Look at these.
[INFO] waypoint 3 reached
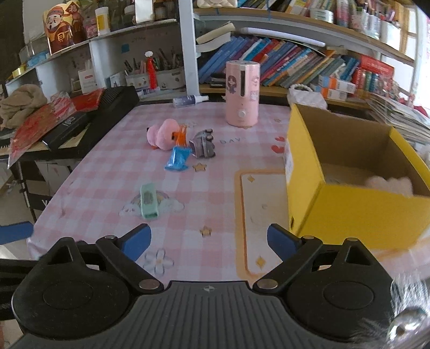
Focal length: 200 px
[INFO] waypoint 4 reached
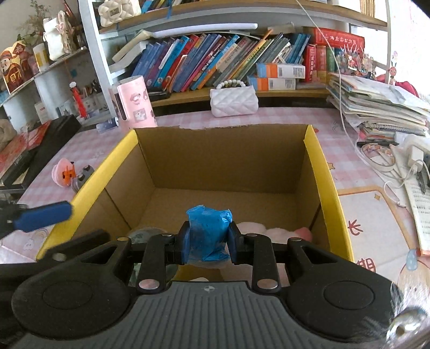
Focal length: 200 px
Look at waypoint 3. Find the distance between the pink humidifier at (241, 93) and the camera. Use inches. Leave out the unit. 17.7
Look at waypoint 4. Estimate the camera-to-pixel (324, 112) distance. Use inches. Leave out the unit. 19.7
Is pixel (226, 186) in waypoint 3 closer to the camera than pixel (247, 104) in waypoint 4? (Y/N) Y.
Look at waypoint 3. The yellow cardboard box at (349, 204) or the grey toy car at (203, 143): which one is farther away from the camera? grey toy car
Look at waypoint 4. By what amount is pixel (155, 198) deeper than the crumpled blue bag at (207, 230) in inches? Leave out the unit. 8.1
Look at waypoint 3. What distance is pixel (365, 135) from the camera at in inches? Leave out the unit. 12.2
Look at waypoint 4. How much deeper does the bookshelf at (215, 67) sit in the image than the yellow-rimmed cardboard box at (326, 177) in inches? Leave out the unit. 16.9
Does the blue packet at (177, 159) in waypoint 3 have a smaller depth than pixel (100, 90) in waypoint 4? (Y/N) Y.
